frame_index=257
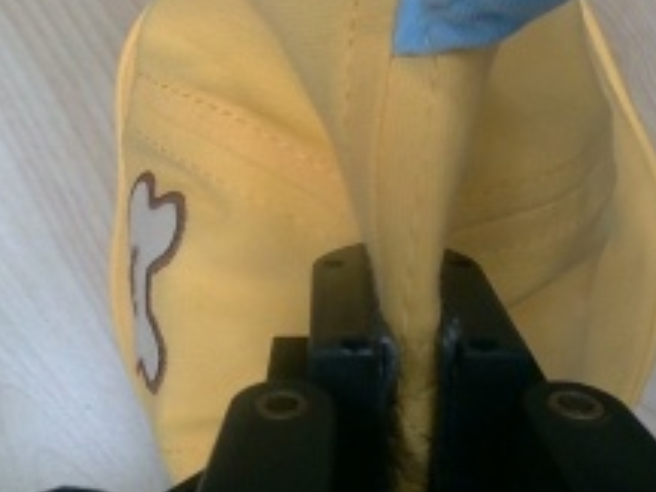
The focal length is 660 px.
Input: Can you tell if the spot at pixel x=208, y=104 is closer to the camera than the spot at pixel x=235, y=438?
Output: no
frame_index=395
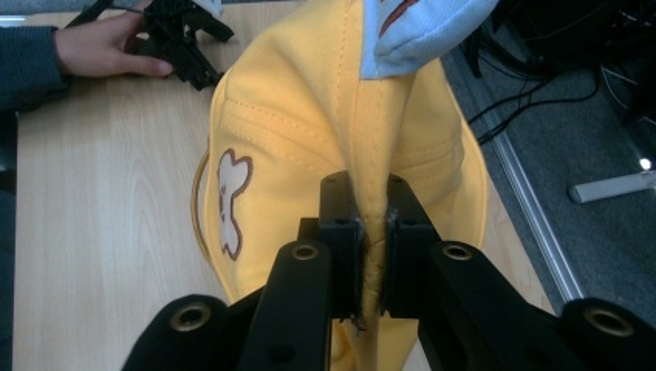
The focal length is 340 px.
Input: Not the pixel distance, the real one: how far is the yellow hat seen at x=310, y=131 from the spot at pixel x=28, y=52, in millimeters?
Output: 398 mm
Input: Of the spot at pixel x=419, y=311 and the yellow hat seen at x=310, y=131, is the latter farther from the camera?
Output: yes
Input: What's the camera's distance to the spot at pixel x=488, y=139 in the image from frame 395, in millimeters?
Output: 1330 mm
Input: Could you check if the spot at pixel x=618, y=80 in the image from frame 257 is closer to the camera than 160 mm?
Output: no
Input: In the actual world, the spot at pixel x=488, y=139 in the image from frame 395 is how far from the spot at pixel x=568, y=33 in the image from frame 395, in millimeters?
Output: 614 mm
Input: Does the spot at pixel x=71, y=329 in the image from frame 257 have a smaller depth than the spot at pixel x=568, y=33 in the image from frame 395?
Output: yes
